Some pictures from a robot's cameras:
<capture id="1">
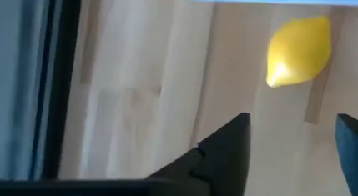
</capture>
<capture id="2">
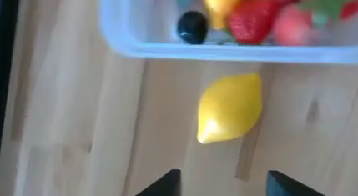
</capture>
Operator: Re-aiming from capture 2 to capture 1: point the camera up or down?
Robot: down
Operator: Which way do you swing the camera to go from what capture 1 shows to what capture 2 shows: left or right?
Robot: right
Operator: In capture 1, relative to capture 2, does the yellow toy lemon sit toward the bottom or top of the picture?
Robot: top
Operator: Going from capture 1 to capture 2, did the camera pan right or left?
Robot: right
